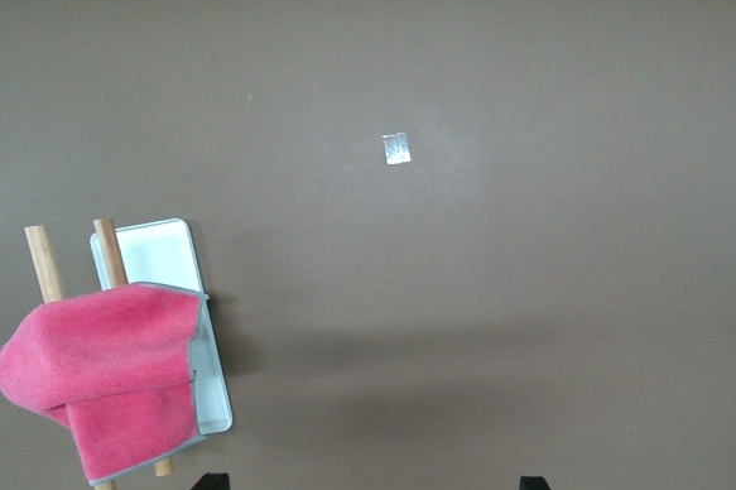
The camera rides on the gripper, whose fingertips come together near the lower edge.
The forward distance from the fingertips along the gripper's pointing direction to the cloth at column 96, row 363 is 240 millimetres.
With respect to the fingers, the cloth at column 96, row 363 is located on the left.
